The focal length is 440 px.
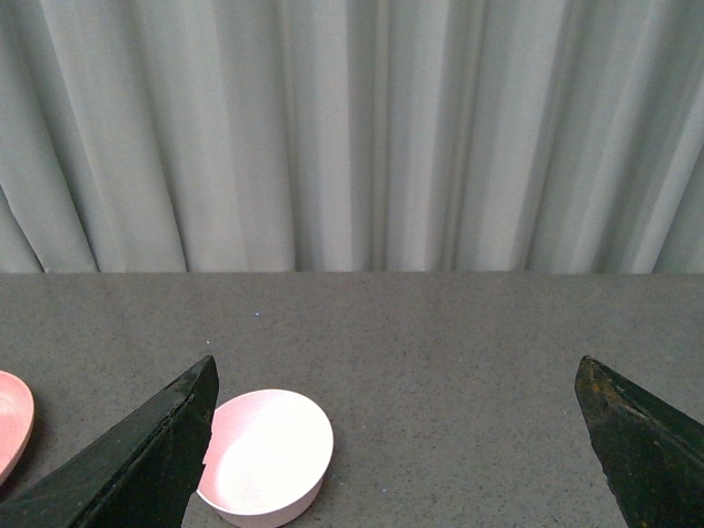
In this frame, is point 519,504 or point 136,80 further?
point 136,80

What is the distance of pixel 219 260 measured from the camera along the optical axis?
0.703m

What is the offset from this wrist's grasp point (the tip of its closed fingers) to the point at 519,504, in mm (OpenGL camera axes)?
(135, -179, -272)

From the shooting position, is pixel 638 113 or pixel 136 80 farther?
pixel 638 113

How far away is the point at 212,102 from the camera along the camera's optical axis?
567 millimetres

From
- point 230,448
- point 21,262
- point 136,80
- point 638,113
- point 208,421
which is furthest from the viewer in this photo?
point 21,262

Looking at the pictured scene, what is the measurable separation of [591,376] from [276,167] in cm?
58.3

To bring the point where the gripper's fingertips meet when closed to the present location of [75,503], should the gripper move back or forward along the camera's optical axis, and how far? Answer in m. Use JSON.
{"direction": "back", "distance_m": 0.041}

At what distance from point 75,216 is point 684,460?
76.6cm

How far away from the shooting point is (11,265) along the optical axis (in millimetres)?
701

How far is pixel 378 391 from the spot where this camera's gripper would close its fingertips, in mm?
403

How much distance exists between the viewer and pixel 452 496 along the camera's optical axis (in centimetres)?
37.8

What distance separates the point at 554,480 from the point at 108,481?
1.391 feet

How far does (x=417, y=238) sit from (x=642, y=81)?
1.192 ft

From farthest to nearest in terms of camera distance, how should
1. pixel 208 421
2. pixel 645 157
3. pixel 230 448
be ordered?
pixel 645 157 > pixel 230 448 > pixel 208 421

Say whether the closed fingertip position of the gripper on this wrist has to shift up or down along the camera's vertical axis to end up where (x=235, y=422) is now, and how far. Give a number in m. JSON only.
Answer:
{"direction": "down", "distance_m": 0.125}

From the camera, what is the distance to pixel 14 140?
577mm

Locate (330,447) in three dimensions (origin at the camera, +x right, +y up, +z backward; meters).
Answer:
(-0.019, -0.155, -0.380)

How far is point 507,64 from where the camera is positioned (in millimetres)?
578

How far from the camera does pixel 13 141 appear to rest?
1.896 feet

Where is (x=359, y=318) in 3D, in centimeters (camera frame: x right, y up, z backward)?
(0.9, -6.7, -60.1)

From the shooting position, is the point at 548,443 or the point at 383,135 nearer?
the point at 548,443

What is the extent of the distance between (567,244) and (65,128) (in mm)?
769

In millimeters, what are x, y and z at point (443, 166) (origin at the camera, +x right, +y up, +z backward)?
(134, 151, -641)

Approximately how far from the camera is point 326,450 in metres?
0.385

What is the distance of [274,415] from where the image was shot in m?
0.431

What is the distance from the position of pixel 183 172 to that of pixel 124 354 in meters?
0.266
